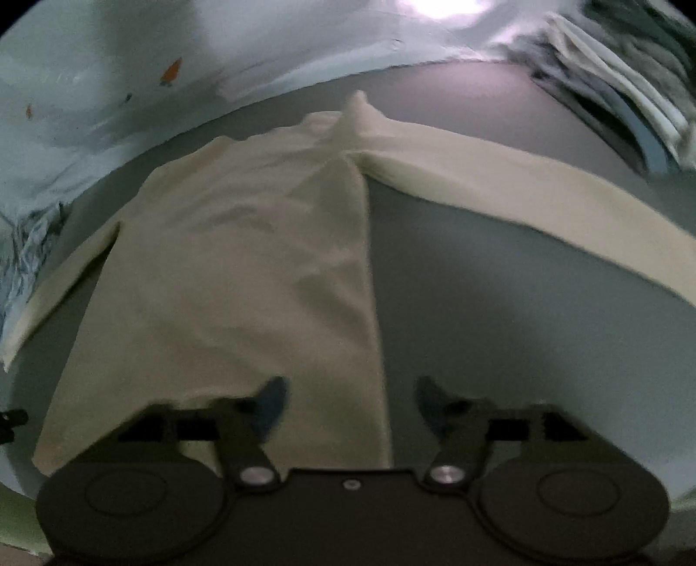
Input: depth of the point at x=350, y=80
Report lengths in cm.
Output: 47.9 centimetres
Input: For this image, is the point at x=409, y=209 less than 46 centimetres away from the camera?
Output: Yep
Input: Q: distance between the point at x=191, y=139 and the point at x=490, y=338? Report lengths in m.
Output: 0.611 metres
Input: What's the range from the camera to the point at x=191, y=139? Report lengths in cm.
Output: 50.7 centimetres
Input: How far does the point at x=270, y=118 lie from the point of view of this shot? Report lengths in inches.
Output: 18.2 inches
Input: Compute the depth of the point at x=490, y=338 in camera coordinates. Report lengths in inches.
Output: 8.1 inches
